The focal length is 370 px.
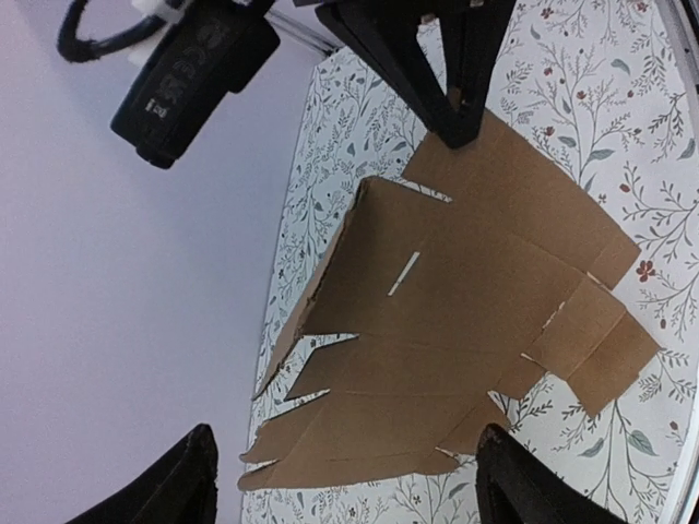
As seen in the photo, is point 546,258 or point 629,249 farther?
point 629,249

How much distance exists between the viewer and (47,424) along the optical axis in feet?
1.53

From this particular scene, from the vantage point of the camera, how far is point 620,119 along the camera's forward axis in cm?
28.4

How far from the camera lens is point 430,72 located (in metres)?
0.12

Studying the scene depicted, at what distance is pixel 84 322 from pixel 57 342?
0.209 ft

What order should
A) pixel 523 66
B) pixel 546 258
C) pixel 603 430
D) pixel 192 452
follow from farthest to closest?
pixel 523 66 > pixel 603 430 > pixel 546 258 > pixel 192 452

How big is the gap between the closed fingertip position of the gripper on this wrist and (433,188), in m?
0.12

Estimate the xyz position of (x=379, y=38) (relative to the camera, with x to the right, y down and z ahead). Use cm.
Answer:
(1.0, -6.7, 10.1)

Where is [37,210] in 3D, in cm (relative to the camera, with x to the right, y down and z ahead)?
(-51.8, -7.8, 47.4)

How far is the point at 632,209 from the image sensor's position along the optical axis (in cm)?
26.9

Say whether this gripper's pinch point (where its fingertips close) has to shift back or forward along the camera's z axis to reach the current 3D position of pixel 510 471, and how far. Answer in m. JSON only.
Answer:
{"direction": "back", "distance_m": 0.022}

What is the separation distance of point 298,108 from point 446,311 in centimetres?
70.7

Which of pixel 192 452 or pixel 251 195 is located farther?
pixel 251 195

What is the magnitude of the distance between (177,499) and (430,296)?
0.528 feet

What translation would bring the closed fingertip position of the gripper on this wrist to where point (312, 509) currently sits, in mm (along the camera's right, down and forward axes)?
(-54, 361, 420)

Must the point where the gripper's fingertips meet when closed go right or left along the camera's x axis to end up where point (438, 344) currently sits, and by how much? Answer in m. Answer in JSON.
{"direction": "right", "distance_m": 0.057}

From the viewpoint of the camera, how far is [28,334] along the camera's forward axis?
46.1 centimetres

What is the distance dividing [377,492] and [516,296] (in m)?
0.36

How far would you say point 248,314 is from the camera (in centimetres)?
72.3

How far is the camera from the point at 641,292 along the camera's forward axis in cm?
25.2

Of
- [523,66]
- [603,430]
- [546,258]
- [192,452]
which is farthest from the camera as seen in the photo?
[523,66]

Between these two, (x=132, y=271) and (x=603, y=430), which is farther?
(x=132, y=271)

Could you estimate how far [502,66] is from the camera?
0.41 metres

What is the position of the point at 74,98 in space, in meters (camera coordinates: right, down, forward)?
(-0.483, -0.281, 0.501)

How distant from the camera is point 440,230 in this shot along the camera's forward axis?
0.595ft

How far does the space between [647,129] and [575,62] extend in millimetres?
122

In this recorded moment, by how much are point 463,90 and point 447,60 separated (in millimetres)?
16
